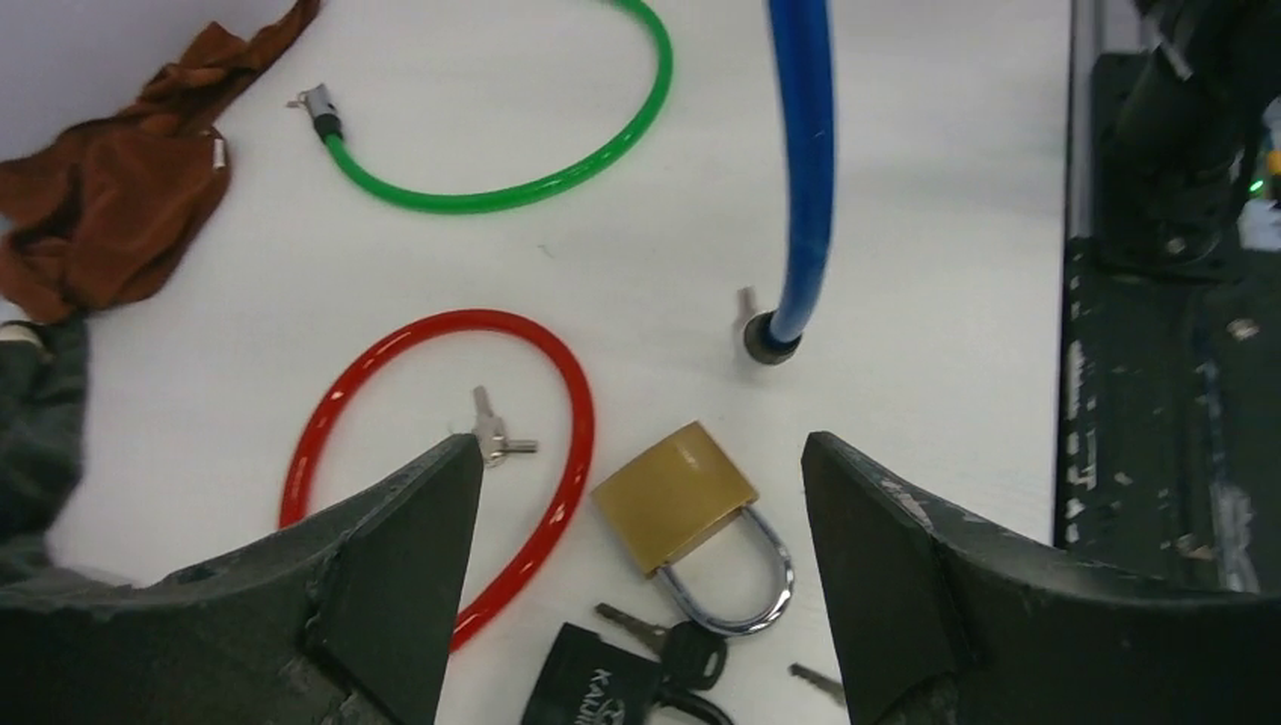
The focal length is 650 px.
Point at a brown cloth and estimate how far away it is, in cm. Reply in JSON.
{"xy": [109, 200], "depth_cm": 47.2}
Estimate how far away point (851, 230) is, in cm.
40.8
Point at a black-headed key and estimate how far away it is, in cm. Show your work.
Pixel: (691, 650)
Opposite edges: (596, 607), (721, 674)
Size in pixels = √((721 − 596)² + (674 − 607)²) = 142 px
True size ≈ 6.3 cm
Depth = focal length × true size / size in pixels = 650 × 6.3 / 142 = 28.8 cm
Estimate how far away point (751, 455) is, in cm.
33.6
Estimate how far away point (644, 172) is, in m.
0.460
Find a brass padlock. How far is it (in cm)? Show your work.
Pixel: (674, 497)
Opposite edges: (646, 452), (762, 627)
Size in pixels = √((762 − 646)² + (627 − 452)²) = 210 px
True size ≈ 9.6 cm
Depth = focal length × true size / size in pixels = 650 × 9.6 / 210 = 29.7 cm
